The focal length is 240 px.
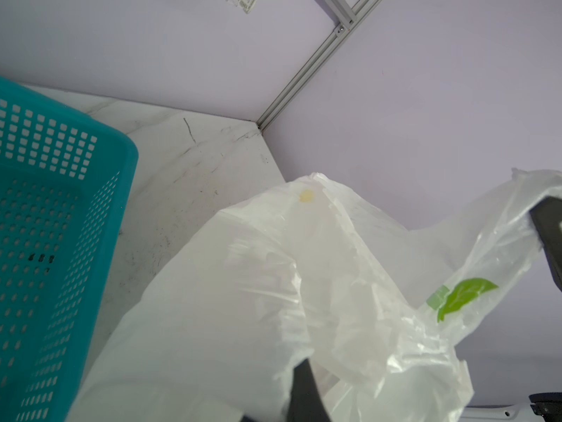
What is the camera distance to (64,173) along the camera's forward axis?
351 millimetres

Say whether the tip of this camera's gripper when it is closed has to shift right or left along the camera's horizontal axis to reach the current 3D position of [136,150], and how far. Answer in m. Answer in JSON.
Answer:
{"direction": "left", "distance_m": 0.209}

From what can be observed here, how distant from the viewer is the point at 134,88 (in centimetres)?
50.8

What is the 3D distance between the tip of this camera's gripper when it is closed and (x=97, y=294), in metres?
0.241

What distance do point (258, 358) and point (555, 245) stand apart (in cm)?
21.1

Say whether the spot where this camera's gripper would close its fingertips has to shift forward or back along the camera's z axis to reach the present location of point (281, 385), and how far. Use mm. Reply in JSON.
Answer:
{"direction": "back", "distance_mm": 28}

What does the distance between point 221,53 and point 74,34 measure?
0.260 metres

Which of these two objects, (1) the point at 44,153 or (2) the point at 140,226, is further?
(2) the point at 140,226

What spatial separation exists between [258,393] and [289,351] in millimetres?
16

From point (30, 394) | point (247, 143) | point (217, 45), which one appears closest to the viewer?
point (30, 394)

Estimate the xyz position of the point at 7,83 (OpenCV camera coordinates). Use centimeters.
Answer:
(-30.6, -13.3, 27.2)

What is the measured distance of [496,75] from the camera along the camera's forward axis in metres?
0.487

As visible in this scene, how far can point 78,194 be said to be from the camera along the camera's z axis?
0.365 m

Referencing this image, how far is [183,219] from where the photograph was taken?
468 millimetres

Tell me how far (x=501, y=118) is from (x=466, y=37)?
0.602 feet

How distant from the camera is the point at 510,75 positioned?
1.555 ft

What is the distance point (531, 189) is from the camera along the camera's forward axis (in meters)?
0.160

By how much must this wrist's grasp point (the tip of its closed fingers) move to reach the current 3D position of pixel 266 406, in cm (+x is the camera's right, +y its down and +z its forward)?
(-0.6, -0.4, -3.4)

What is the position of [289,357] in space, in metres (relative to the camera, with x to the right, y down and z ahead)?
(0.003, 0.044, 0.077)

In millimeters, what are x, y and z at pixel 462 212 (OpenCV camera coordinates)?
(144, 1, 183)

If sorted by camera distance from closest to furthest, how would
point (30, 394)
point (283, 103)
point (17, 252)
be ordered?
1. point (30, 394)
2. point (17, 252)
3. point (283, 103)

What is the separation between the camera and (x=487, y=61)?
49.2 centimetres

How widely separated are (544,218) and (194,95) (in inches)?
25.98

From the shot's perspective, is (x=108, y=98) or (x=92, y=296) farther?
(x=108, y=98)

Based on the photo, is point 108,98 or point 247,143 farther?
point 247,143

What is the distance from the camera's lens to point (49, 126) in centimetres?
30.6

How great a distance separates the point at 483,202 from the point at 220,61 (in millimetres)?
577
